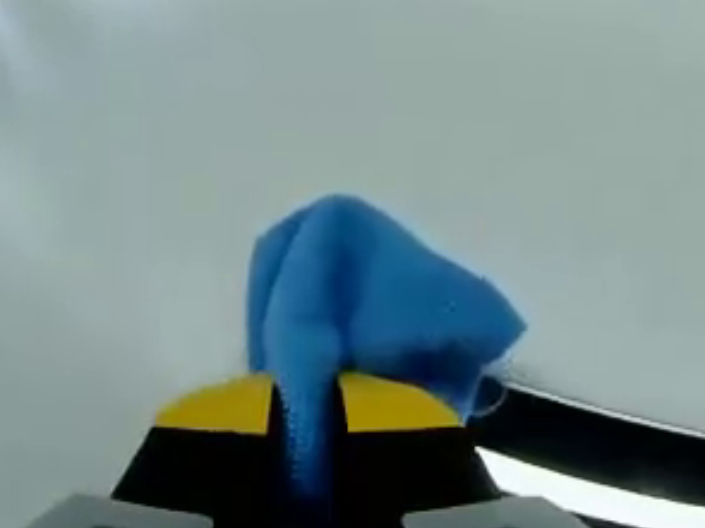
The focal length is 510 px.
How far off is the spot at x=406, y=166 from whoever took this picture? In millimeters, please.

186 mm

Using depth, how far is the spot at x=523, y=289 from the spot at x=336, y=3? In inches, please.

7.6 in

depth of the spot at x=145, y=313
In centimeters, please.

17.5 cm

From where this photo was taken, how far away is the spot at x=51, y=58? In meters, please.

0.305 m

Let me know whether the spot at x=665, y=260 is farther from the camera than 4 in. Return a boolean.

true

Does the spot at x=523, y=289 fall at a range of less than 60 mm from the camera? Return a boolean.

false

